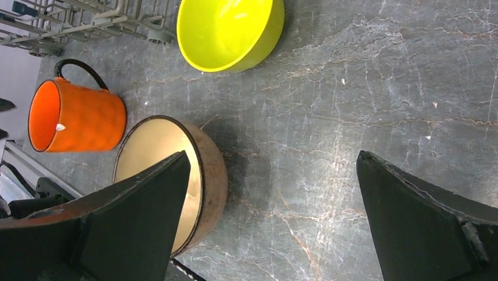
**Question:** If the gripper needs to retreat from the orange mug, does it go left or right from the camera's viewpoint? Format: JSON
**Answer:** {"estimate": "right"}

**Question:** If the camera pans steadily, which direction, right or left, keeps the orange mug in view the longest? Format: JSON
**Answer:** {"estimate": "left"}

